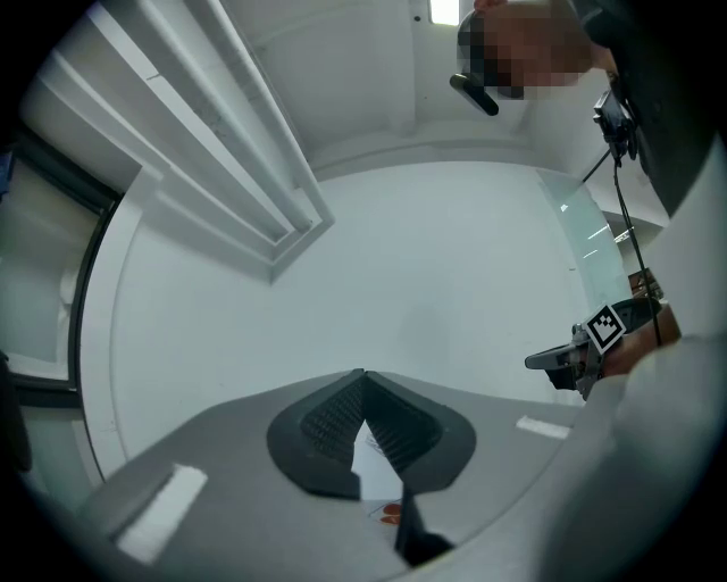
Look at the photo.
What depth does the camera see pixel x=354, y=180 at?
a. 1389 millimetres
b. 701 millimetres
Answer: a
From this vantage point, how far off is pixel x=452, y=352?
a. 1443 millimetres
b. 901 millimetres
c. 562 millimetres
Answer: b
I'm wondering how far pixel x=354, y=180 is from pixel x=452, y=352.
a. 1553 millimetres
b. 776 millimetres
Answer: a
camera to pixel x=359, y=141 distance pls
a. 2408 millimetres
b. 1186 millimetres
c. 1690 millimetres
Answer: c
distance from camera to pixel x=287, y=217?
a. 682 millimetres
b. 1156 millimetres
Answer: b
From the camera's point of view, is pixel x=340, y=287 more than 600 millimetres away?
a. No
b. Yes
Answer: b
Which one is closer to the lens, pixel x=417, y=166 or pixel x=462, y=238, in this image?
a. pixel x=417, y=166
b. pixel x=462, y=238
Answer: b
